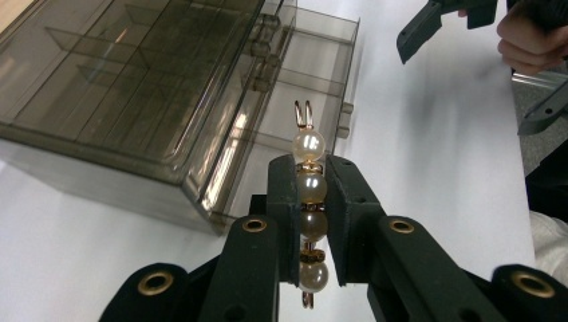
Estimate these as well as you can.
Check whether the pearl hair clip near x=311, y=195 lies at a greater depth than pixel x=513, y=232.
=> No.
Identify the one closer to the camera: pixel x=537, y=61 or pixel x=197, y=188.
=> Pixel x=197, y=188.
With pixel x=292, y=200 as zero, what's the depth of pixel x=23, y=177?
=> 6 in.
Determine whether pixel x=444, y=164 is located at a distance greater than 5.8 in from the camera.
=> Yes.
